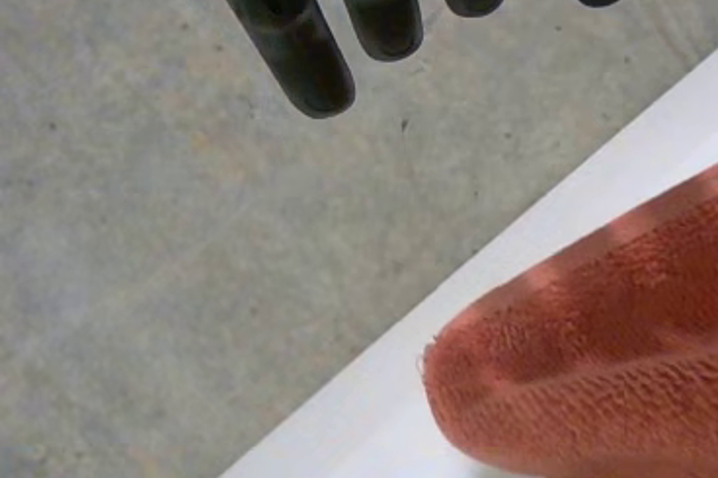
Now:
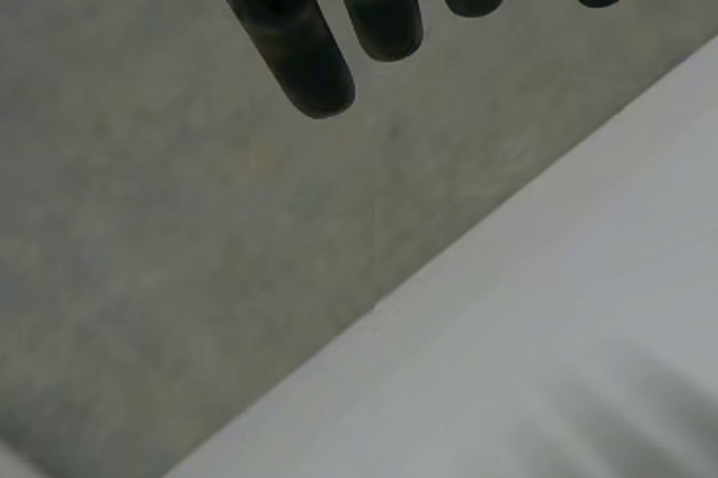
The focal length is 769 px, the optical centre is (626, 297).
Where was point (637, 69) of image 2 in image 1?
[680, 46]
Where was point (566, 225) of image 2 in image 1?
[618, 212]
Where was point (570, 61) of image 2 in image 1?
[605, 38]
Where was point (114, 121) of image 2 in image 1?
[72, 115]
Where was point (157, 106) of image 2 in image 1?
[124, 96]
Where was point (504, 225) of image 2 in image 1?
[538, 224]
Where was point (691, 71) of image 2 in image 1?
out of view
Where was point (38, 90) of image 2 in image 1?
out of view
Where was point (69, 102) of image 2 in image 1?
[17, 92]
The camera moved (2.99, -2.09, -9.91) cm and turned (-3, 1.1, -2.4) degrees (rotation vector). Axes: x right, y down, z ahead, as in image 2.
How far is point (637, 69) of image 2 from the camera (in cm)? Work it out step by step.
Same point in image 1: (680, 46)
Lens distortion: small
Without the rotation = (680, 46) rotated by (3, -1.1, 2.4) degrees = (678, 3)
Disparity in y = 3 - 69 = -66 px
Pixels from centre = 3 - 297 = -294 px
Depth = (focal length * move down - pixels from centre * move ahead) / disparity = (769 * (-2.09) - (-294) * (-9.91)) / (-66) = (-1607.21 - 2913.54) / (-66) = -4520.75 / (-66) = 68.5 cm
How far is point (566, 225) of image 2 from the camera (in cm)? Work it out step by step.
Same point in image 1: (618, 212)
Lens distortion: small
Without the rotation = (618, 212) rotated by (3, -1.1, 2.4) degrees = (608, 170)
Disparity in y = 170 - 225 = -55 px
Pixels from centre = 170 - 297 = -127 px
Depth = (focal length * move down - pixels from centre * move ahead) / disparity = (769 * (-2.09) - (-127) * (-9.91)) / (-55) = (-1607.21 - 1258.57) / (-55) = -2865.78 / (-55) = 52.1 cm
